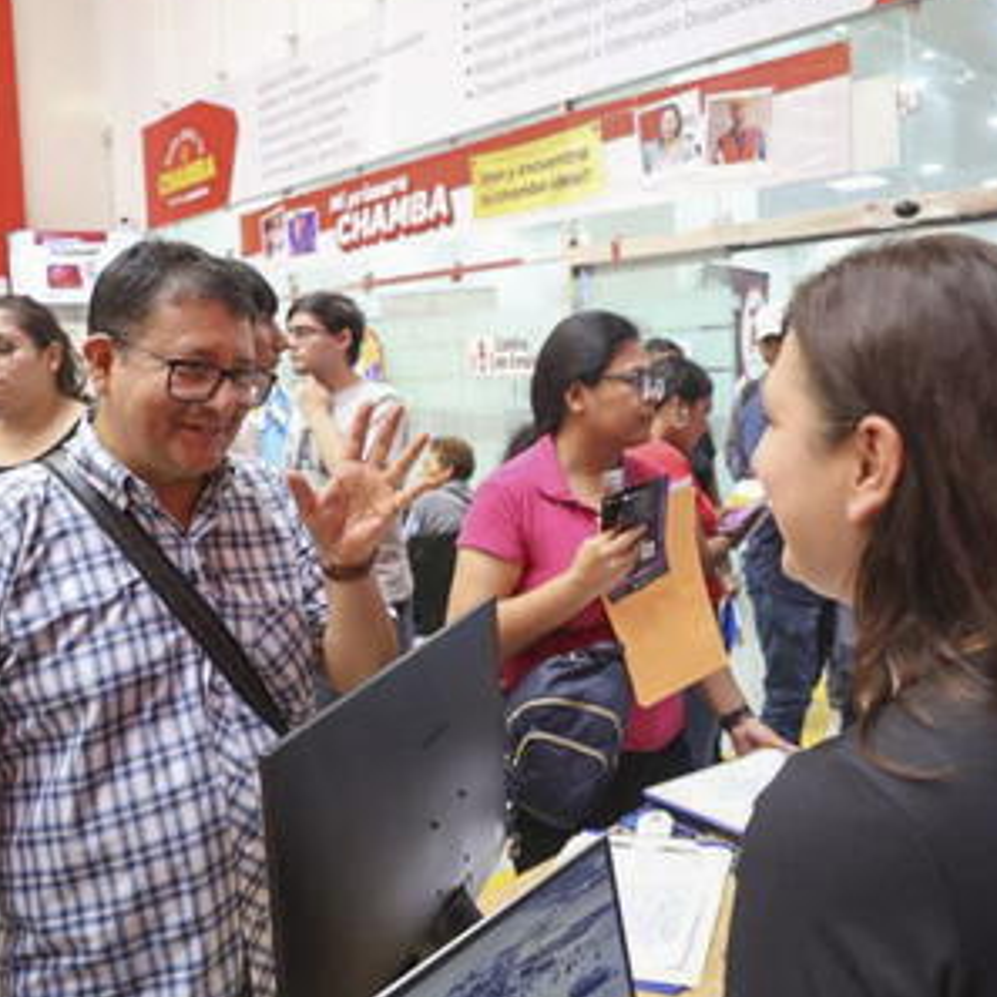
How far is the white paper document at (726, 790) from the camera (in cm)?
189.1
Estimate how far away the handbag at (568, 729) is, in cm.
192.3
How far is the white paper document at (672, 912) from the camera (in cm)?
158.2
